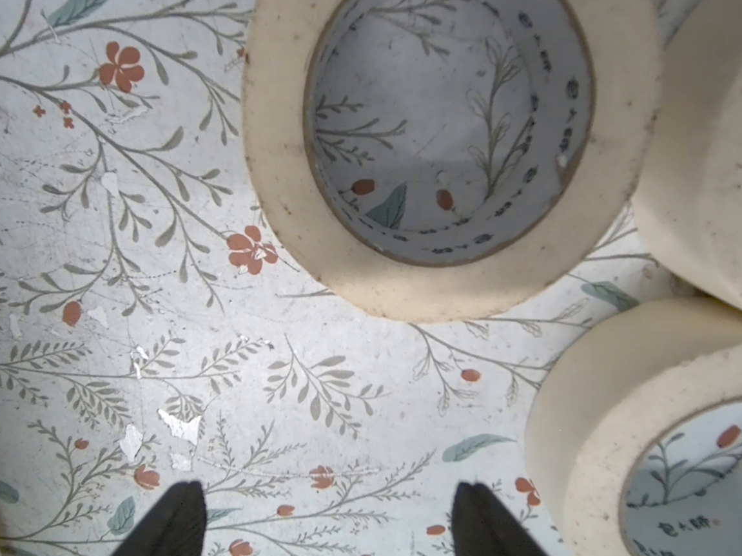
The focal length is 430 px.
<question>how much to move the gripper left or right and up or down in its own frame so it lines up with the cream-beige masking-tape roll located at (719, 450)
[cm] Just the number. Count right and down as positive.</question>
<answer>17.3, 7.1</answer>
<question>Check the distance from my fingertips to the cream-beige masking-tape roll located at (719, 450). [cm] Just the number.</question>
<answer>20.3</answer>
